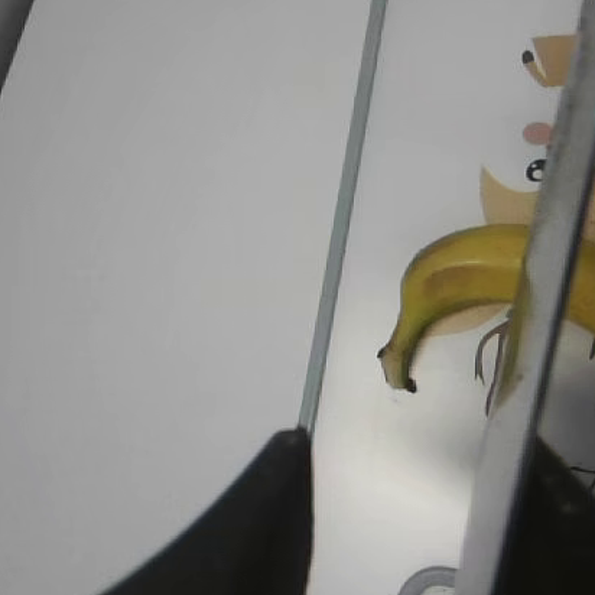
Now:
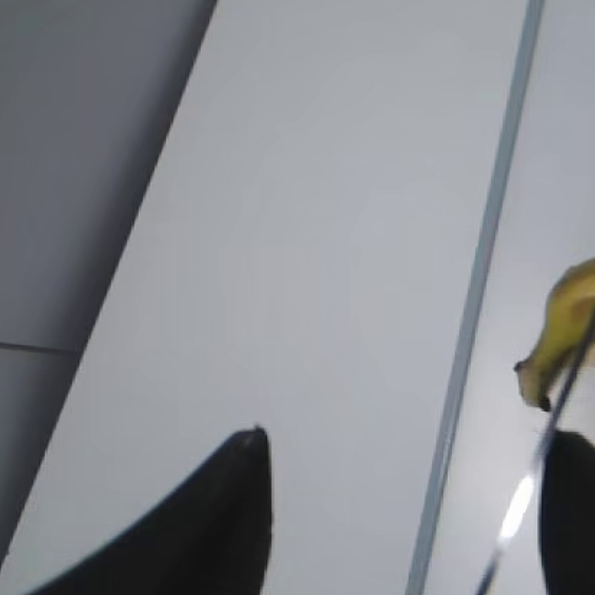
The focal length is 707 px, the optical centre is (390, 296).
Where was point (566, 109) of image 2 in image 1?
[412, 89]
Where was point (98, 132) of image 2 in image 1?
out of view
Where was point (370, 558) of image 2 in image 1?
hidden
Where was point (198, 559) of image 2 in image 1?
on the gripper
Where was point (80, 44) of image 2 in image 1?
out of view
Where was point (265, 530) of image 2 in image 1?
on the gripper
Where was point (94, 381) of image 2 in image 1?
out of view
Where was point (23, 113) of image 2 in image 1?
out of view
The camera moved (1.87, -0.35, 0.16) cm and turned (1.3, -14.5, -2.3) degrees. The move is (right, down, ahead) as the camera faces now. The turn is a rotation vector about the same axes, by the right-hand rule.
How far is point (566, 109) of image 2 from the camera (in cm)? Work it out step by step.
Match in image 1: (412, 89)
Lens distortion: small
Without the rotation = (412, 89) rotated by (-1.3, 14.5, 2.3) degrees = (604, 103)
Shift in x = 604 − 566 = 38 px
Pixels from centre = 604 − 390 = 214 px
Depth = (focal length × move right − pixels from centre × move ahead) ÷ shift = (707 × 1.87 − 214 × 0.16) ÷ 38 = (1322.09 − 34.24) ÷ 38 = 1287.85 ÷ 38 = 33.9 cm
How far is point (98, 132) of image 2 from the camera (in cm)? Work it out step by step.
Match in image 1: out of view, so can't triangulate
Estimated depth ≈ 45.4 cm
